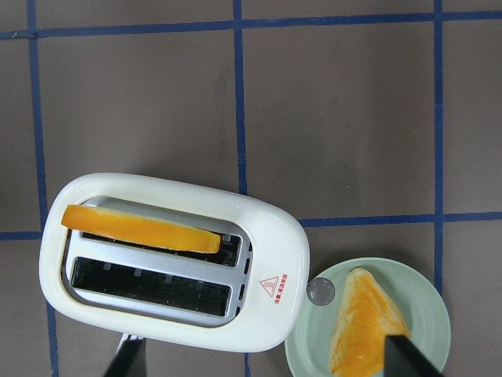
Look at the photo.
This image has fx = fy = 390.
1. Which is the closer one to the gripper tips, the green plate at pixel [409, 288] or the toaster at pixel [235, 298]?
the toaster
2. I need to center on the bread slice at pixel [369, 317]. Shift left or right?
right
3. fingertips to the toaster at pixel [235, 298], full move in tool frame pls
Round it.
left by 1 cm, down by 4 cm and forward by 16 cm
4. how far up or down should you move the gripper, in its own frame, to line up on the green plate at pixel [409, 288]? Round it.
down by 8 cm
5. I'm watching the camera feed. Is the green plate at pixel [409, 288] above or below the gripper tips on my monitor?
above
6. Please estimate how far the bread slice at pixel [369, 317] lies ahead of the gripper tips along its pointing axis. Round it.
27 cm
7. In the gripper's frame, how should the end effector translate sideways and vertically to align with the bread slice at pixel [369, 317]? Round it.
right by 14 cm and down by 10 cm
